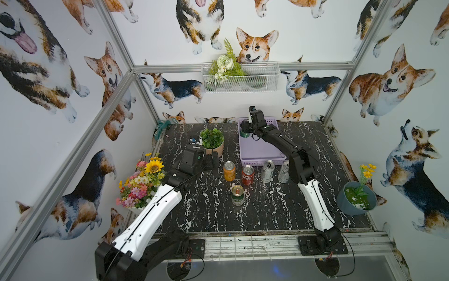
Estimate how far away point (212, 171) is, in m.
1.000
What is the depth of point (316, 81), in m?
1.049
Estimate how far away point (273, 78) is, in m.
0.870
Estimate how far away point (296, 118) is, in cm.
126.7
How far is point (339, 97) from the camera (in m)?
1.090
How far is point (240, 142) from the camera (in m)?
1.029
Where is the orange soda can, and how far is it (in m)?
(229, 168), 0.893 m
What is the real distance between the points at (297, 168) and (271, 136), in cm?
19.3
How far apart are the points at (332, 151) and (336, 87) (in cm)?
39.3
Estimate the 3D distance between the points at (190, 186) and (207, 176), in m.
0.441
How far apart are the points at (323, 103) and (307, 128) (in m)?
0.190
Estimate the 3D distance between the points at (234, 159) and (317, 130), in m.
0.615
